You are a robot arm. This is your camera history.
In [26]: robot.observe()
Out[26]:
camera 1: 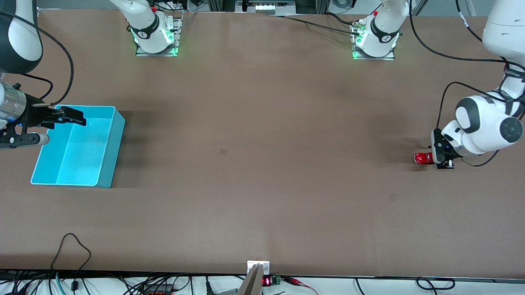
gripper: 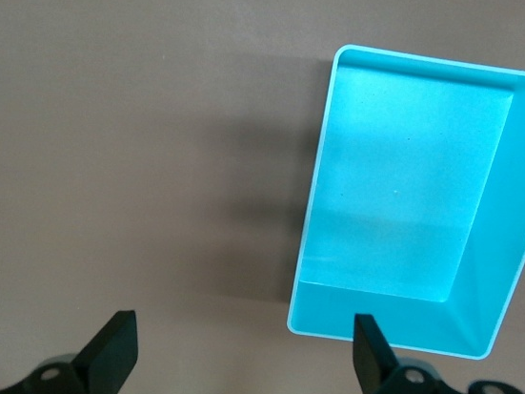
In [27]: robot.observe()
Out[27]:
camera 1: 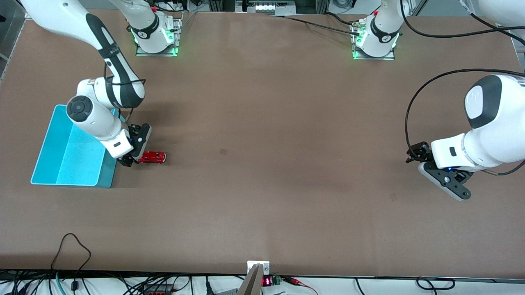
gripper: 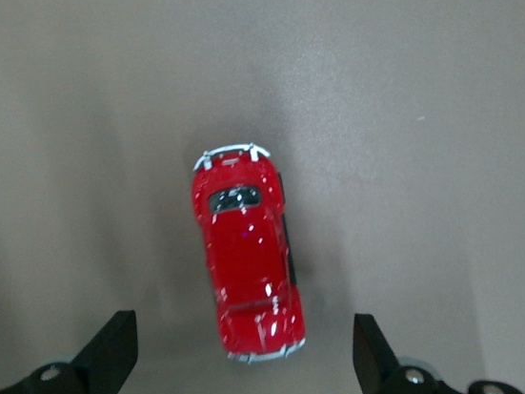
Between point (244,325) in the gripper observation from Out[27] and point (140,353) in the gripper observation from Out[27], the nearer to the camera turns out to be point (244,325) in the gripper observation from Out[27].
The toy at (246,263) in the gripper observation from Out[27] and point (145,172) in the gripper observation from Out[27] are eight centimetres apart.
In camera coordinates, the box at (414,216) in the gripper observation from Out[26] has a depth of forty-eight centimetres.
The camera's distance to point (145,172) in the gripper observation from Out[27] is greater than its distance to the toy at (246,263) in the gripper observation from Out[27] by three centimetres.
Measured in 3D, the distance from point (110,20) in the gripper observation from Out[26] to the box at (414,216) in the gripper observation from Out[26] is forty-five centimetres.
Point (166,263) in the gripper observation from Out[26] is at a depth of fifty-three centimetres.
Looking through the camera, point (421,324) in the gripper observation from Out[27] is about twenty-one centimetres away.
